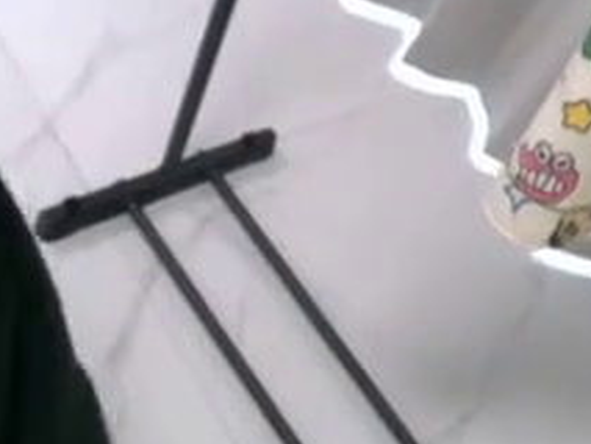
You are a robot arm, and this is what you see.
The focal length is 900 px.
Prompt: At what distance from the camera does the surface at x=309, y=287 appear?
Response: 130 centimetres

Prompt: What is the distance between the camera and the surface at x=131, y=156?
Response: 132 centimetres

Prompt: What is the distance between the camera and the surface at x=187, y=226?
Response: 129 centimetres

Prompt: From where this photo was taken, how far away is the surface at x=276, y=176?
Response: 139 centimetres

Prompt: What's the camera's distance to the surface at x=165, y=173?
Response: 127 centimetres

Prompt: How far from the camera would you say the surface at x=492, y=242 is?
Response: 146 centimetres

